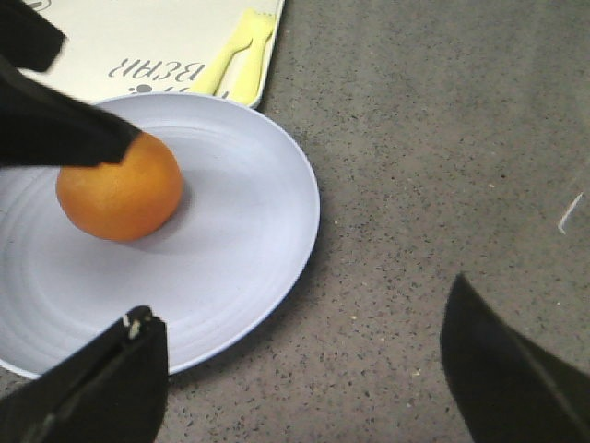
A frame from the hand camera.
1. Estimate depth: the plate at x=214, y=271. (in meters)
0.288 metres
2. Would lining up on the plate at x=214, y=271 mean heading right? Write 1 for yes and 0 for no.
0
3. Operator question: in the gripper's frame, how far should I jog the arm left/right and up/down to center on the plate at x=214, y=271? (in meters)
0.054 metres to the left, 0.067 metres down
